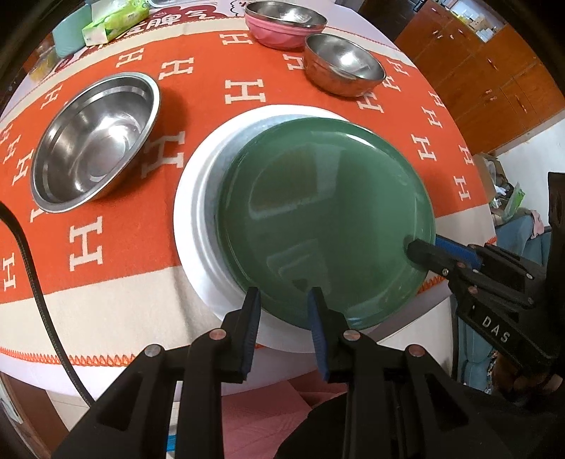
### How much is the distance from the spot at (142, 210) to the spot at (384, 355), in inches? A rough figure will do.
8

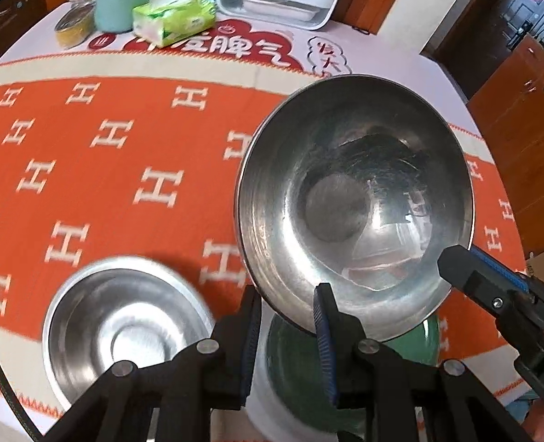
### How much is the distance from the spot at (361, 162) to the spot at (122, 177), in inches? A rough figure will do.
10

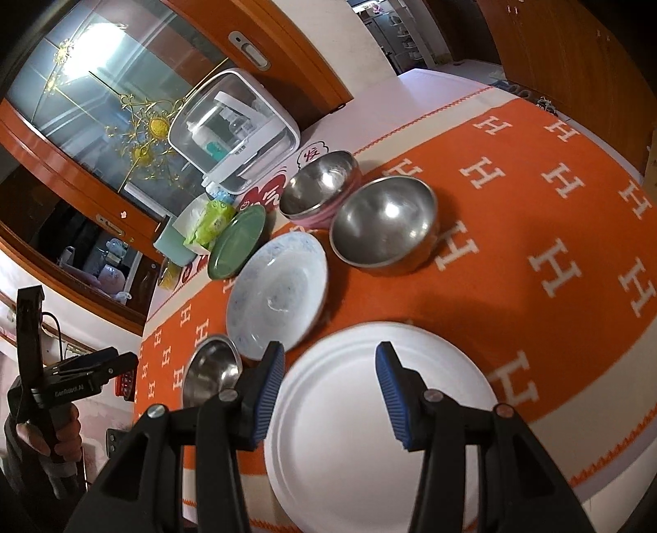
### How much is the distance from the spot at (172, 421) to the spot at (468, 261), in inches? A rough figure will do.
10

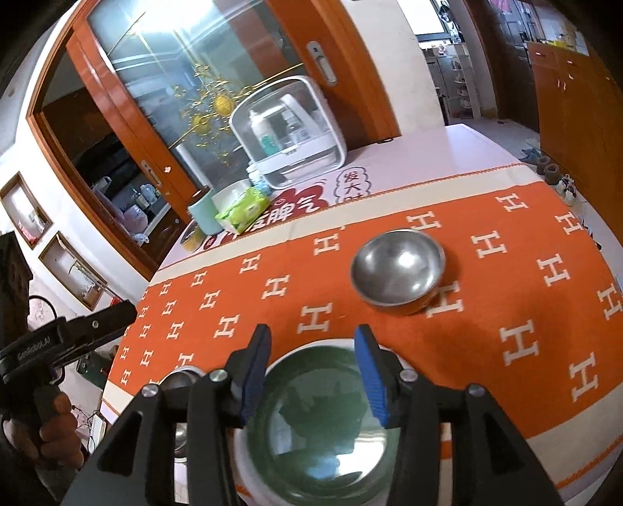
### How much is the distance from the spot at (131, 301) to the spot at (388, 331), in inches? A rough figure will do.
76

